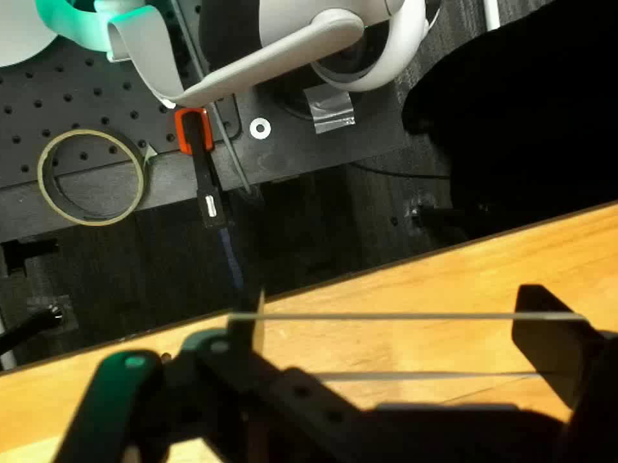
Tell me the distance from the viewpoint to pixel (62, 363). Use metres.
0.402m.
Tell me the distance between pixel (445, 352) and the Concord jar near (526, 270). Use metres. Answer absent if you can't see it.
absent
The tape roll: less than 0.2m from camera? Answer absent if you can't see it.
No
